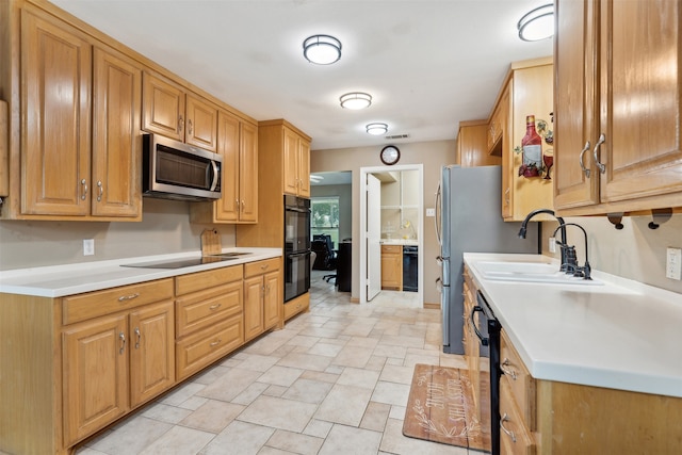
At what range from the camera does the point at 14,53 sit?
1.71 metres

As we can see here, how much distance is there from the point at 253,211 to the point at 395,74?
6.92 feet

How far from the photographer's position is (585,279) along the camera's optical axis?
1.71 metres

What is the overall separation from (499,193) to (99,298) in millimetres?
3087

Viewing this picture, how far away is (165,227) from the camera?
2.99 meters

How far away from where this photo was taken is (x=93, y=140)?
2.07 m

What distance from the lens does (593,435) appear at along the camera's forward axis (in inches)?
27.0

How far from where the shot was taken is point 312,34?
6.95 feet

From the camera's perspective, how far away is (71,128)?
1947 millimetres

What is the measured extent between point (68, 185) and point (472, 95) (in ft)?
10.5

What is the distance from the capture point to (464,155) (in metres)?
3.89

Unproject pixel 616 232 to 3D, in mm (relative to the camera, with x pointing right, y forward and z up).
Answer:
(1345, 1607, -26)

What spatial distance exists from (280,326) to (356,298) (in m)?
1.55

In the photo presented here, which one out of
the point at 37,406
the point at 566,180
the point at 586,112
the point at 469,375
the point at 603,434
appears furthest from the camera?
the point at 469,375

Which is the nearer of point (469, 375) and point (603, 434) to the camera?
point (603, 434)

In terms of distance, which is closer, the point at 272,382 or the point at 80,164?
the point at 80,164

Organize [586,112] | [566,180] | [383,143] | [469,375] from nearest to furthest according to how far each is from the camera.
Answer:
[586,112] < [566,180] < [469,375] < [383,143]

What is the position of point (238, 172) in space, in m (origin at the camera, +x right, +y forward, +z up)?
(-1.11, 3.54, 0.60)

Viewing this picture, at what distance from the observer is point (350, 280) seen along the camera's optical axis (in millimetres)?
5707

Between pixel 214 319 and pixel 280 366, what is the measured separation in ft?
2.19

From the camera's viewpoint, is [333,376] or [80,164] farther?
[333,376]

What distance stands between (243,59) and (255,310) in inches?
86.8

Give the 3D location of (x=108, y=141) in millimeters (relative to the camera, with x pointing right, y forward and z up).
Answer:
(-1527, 2158, 566)
